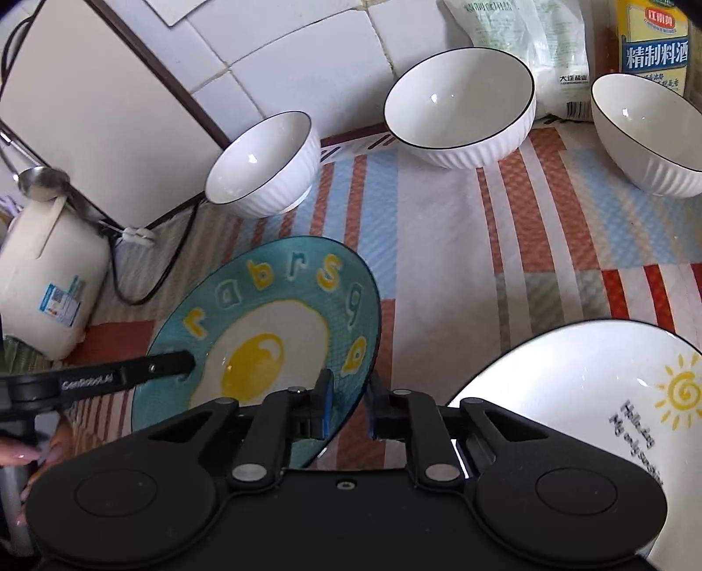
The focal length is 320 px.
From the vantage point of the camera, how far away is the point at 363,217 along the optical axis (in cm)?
25.2

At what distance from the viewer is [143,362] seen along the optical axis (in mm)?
176

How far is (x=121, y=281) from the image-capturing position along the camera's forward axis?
40.9cm

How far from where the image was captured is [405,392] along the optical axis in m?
0.103

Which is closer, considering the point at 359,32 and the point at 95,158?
the point at 359,32

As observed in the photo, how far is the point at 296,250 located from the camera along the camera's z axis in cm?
20.9

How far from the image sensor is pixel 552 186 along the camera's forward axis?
7.55 inches

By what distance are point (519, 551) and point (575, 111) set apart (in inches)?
11.99

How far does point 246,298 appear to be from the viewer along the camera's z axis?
0.224 metres

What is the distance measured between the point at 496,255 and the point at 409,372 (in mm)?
93

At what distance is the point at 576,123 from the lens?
200 millimetres

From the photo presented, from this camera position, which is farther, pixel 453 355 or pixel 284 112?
pixel 284 112

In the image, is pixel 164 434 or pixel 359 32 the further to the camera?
pixel 359 32

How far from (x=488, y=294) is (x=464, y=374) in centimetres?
5.1

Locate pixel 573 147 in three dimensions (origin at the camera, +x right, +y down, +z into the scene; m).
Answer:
(0.187, -0.128, 0.194)

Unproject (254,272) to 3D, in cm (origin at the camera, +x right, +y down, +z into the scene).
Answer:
(-6.3, -2.3, 22.4)

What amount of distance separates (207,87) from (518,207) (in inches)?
12.71
